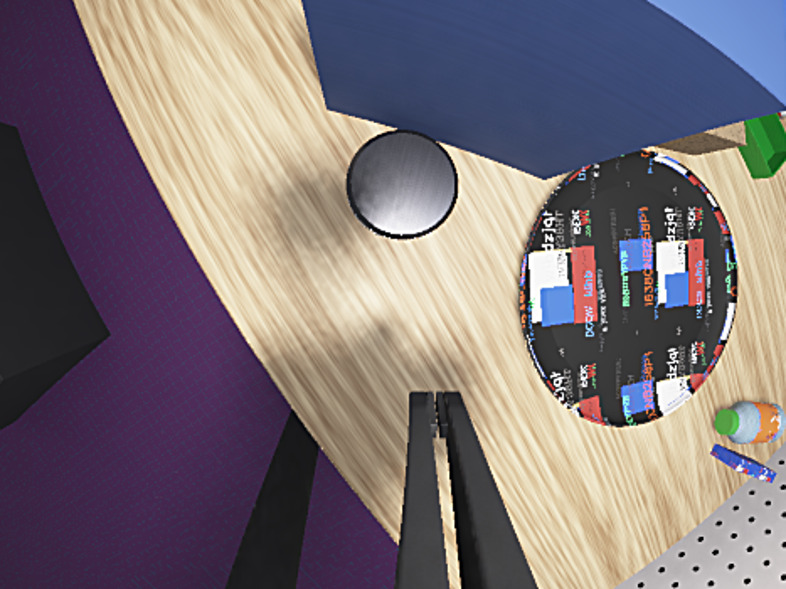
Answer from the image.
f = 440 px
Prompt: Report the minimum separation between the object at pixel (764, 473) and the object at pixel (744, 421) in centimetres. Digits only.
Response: 1.1

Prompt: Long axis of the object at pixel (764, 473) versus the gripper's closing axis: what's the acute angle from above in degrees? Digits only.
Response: 23

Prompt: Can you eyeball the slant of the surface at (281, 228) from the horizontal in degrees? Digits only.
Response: 0

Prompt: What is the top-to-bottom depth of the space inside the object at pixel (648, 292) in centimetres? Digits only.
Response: 1.6

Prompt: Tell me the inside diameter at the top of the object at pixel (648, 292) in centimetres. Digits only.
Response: 26.2

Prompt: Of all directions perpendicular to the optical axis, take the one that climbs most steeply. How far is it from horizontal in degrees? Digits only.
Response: 7

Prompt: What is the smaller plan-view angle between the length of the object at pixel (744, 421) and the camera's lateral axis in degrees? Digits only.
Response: 9

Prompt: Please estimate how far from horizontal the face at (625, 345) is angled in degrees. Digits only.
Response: 0

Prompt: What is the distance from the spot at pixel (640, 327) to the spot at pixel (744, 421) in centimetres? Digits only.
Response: 18.7

